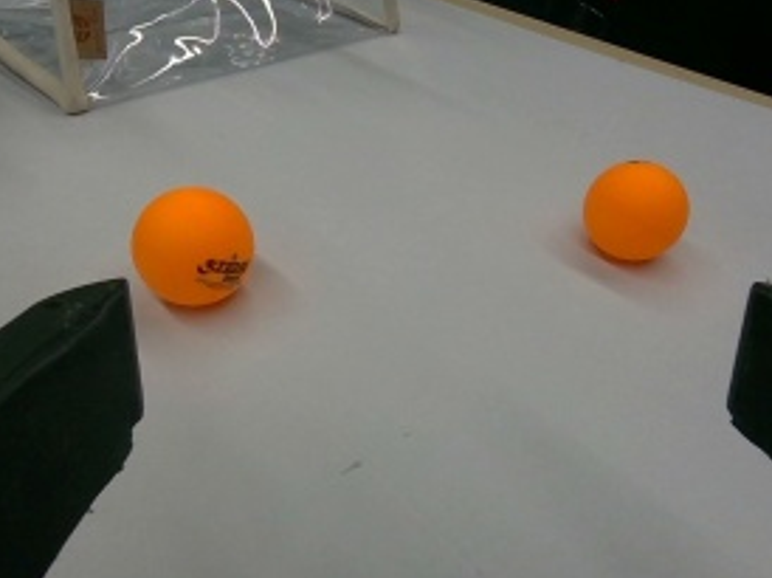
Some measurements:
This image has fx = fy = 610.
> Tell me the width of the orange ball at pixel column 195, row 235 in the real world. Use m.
0.038
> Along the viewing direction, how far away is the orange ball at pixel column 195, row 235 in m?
0.192
